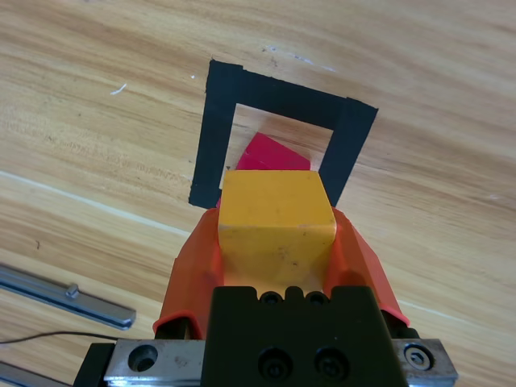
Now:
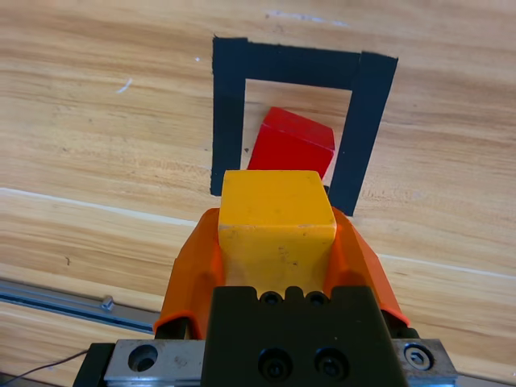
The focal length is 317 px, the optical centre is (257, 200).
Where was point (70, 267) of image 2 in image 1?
[39, 251]
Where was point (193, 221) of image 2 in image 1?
[168, 225]
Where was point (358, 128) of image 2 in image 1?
[334, 165]
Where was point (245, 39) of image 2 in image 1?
[240, 66]
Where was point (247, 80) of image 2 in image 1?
[237, 104]
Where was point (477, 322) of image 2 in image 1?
hidden
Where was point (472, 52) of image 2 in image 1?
[443, 115]
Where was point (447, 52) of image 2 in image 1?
[422, 111]
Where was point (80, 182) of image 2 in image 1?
[61, 172]
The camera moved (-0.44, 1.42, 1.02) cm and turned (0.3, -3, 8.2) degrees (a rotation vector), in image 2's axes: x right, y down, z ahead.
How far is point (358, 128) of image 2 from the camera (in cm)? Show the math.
In image 1: (334, 165)
Lens distortion: small
Without the rotation = (334, 165) rotated by (-0.3, 3, -8.2) degrees = (346, 154)
Shift in y = 154 - 128 = 26 px
Pixels from centre = 154 - 200 = -46 px
Depth = (focal length · move down - pixels from centre · move ahead) / shift = (317 · 1.42 - (-46) · 1.02) / 26 = (450.14 - (-46.92)) / 26 = 497.06 / 26 = 19.1 cm
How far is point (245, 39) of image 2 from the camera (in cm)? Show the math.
In image 1: (240, 66)
Lens distortion: small
Without the rotation = (240, 66) rotated by (-0.3, 3, -8.2) degrees = (238, 71)
Shift in y = 71 - 39 = 32 px
Pixels from centre = 71 - 200 = -129 px
Depth = (focal length · move down - pixels from centre · move ahead) / shift = (317 · 1.42 - (-129) · 1.02) / 32 = (450.14 - (-131.58)) / 32 = 581.72 / 32 = 18.2 cm
